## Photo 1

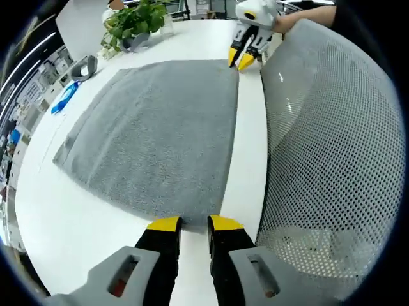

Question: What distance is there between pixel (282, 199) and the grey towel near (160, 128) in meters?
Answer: They're about 0.183 metres apart.

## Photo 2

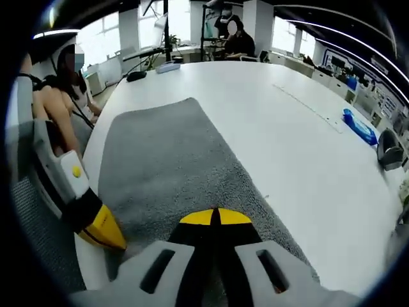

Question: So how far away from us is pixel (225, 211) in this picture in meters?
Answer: About 0.097 metres.

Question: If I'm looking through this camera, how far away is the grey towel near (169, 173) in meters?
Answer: It's roughly 0.154 metres from the lens.

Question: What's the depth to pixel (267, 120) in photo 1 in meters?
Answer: Maybe 0.193 metres.

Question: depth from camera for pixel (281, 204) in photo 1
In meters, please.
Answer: Around 0.120 metres.

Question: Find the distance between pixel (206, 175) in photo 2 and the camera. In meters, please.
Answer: I'd say 0.153 metres.

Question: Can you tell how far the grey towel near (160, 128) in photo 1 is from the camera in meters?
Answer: Close to 0.188 metres.

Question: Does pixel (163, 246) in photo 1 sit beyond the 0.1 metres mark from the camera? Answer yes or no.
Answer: No

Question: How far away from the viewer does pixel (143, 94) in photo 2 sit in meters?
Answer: Roughly 0.339 metres.

